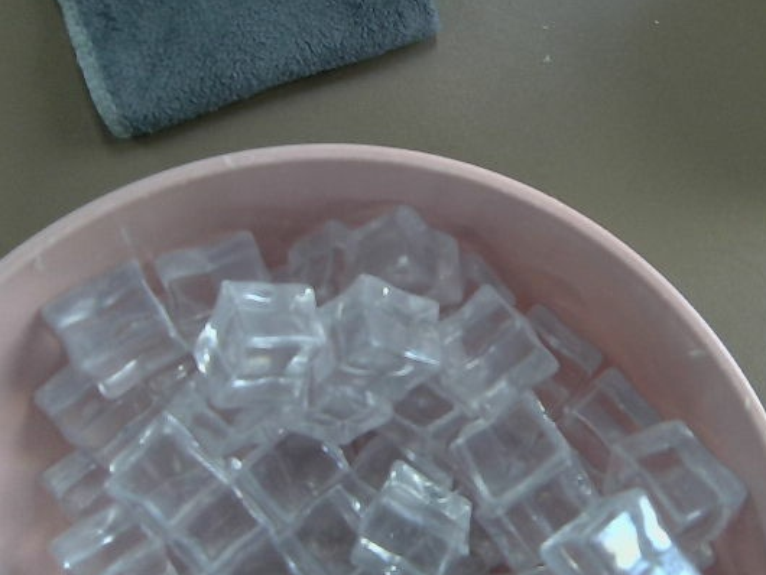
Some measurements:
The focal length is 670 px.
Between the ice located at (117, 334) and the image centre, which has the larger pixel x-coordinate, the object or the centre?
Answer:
The centre.
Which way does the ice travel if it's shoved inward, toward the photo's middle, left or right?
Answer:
Right.
